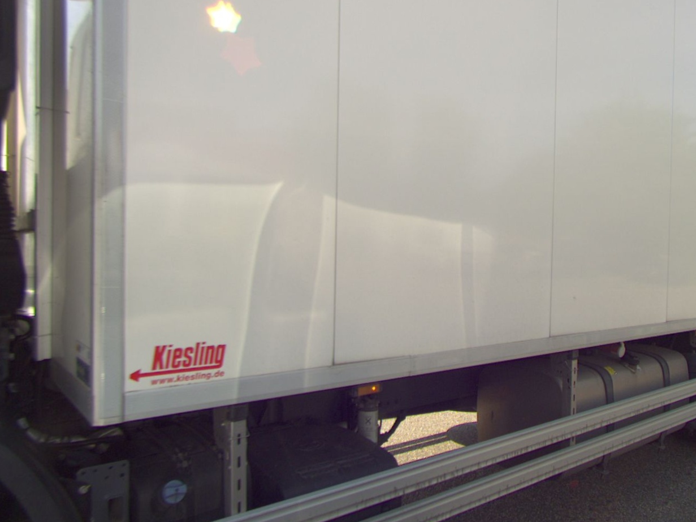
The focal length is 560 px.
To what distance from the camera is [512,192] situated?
8.28 ft

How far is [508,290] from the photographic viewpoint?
245 cm

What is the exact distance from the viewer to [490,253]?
2.42 meters

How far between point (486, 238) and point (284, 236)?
3.33 ft

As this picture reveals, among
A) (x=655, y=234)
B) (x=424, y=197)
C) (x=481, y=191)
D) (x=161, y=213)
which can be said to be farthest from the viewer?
(x=655, y=234)

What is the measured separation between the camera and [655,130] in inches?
126

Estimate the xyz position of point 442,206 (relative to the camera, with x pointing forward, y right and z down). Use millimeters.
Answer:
(2109, 361, -200)

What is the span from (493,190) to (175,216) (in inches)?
54.6

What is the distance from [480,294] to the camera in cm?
237

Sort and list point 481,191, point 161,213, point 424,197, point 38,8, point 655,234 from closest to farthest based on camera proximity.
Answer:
point 161,213 < point 38,8 < point 424,197 < point 481,191 < point 655,234

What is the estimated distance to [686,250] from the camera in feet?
11.4

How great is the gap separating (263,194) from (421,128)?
2.05 ft

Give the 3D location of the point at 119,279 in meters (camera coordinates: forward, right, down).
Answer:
(1.53, -0.59, 0.05)

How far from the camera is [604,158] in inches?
115

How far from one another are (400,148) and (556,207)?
1.12m

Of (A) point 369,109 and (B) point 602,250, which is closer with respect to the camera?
(A) point 369,109

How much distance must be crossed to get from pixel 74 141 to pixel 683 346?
4547mm

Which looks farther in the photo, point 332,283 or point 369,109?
point 369,109

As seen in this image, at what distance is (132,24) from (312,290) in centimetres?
87

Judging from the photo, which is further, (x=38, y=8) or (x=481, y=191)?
(x=481, y=191)

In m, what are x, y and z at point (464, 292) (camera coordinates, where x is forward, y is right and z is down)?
(2.31, 0.49, 0.13)

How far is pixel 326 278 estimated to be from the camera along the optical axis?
1.90 metres

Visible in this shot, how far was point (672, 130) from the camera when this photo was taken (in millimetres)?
3338
